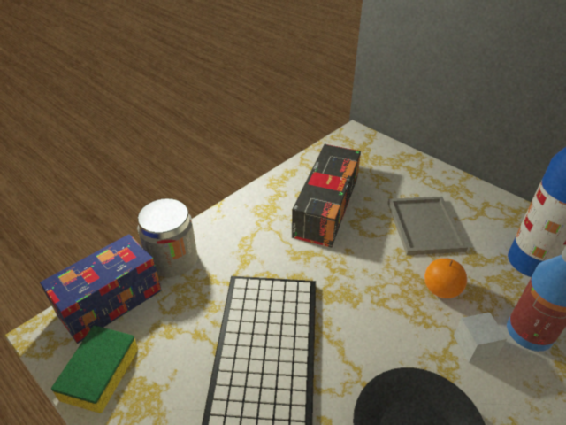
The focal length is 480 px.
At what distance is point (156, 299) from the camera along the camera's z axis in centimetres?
70.7

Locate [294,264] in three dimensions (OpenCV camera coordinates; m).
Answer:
(0.019, 0.083, 0.760)

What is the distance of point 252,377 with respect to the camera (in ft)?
1.960

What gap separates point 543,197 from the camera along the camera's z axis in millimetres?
669

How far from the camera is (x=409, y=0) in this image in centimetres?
85.3

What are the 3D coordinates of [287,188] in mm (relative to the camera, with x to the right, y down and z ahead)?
(9, -46, 902)

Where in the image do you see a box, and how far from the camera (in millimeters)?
(325, 196), 783 millimeters

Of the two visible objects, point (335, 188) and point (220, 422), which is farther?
point (335, 188)

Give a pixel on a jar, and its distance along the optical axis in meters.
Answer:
(168, 236), 0.681 meters

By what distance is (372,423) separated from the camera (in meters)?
0.563

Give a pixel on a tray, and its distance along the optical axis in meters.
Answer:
(426, 226), 0.822 meters

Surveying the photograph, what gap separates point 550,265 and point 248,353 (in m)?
0.394

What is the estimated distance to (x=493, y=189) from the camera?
90.1cm

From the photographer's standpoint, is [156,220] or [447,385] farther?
[156,220]

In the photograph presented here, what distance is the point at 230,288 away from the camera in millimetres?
706

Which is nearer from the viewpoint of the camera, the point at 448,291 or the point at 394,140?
the point at 448,291

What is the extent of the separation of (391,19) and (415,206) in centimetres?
35.6

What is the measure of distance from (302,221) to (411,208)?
218mm

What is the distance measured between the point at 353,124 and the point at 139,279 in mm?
612

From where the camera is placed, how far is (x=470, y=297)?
2.337ft
